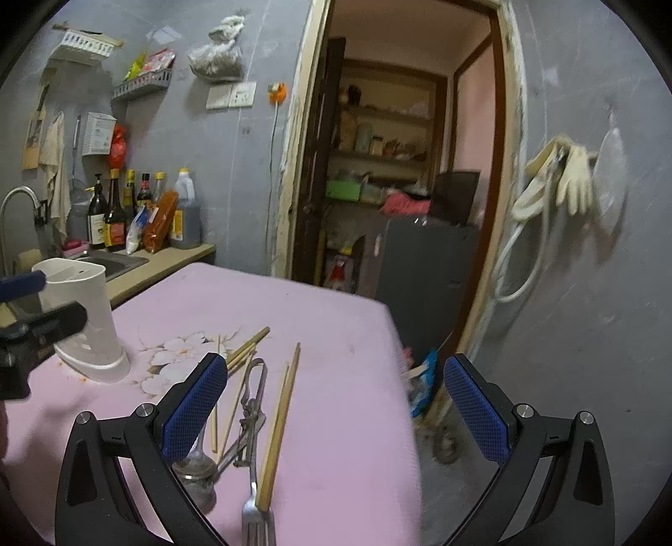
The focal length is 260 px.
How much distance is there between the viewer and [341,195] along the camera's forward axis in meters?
1.80

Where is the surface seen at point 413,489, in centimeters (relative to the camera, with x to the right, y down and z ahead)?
(6.9, 18.1, 16.2)

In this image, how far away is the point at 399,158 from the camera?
177.7 cm

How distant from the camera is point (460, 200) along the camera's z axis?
113.7cm

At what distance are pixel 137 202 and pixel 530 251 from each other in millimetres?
1344

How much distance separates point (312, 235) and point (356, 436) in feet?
4.49

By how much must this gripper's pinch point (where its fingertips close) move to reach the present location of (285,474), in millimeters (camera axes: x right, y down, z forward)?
(-41, 126, 41)

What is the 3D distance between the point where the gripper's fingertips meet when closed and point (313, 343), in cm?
24.4

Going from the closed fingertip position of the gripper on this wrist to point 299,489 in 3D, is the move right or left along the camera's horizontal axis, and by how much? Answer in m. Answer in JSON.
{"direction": "left", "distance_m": 0.028}

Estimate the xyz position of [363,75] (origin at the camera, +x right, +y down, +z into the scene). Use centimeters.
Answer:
(24.7, -166.6, 160.0)

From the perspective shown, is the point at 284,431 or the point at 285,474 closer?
the point at 285,474

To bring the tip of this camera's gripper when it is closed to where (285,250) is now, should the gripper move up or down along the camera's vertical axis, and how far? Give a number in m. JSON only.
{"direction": "up", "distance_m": 0.131}

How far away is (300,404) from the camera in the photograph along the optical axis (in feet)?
0.83

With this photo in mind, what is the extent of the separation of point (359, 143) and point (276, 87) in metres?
1.34

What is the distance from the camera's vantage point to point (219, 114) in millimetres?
642

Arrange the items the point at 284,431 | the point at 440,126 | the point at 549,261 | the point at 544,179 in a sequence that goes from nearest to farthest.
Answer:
the point at 284,431, the point at 544,179, the point at 549,261, the point at 440,126

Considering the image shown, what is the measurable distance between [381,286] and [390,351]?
81.1 centimetres

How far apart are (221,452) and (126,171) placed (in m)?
1.07

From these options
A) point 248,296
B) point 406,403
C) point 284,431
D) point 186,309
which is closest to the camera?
point 284,431

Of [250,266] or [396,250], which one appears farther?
[396,250]

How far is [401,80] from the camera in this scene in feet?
5.16

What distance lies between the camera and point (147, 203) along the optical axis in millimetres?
703

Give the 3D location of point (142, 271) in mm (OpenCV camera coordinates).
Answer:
(-465, -23, 505)

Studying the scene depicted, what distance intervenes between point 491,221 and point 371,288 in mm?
662

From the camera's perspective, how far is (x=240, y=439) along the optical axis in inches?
7.73

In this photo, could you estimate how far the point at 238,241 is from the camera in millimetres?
784

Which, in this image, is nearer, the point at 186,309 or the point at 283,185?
the point at 186,309
